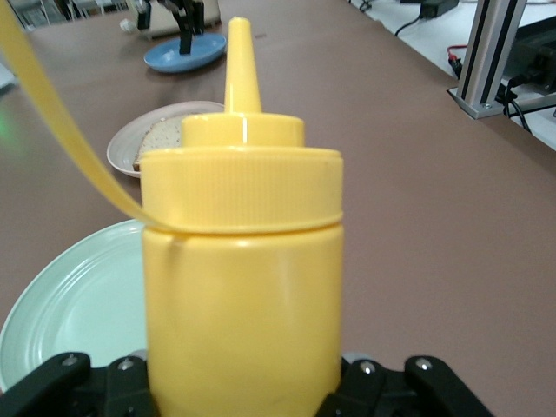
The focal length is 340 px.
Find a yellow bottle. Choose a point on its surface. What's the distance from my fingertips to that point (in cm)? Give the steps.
Where the fingertips would meet: at (258, 332), depth ≈ 16.4 cm
Yellow bottle: at (244, 287), depth ≈ 7.8 cm
Forward = object depth − fingertip depth = 7.8 − 16.4 = -8.6 cm
Right of the fingertips ≈ 0.2 cm
Down from the fingertips ≈ -4.2 cm
Total distance = √(forward² + right² + down²) = √((-8.6)² + 0.2² + (-4.2)²) = 9.6 cm
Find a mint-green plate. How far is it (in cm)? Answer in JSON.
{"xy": [83, 304], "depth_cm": 32.3}
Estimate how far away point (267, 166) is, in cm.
7.7
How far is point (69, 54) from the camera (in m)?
1.001
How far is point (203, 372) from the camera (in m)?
0.083
